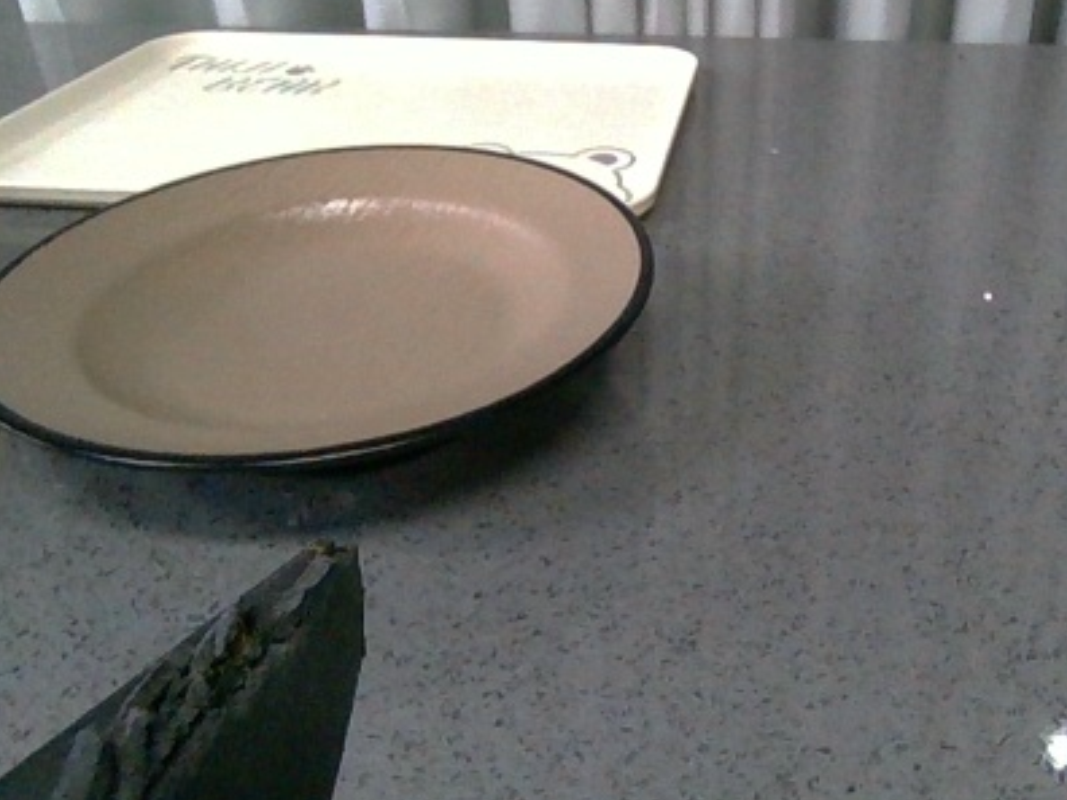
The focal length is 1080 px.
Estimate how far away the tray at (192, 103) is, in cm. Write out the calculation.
Real size ~ 38.2 cm
Edge pixels: (7, 117), (678, 123)
Apparent size = sqrt((678 - 7)**2 + (123 - 117)**2) = 671 px
Distance = focal length * real size / apparent size = 1080 * 38.2 / 671 = 61.5 cm
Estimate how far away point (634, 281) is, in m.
0.36
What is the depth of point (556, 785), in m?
0.25
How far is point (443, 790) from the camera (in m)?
0.25
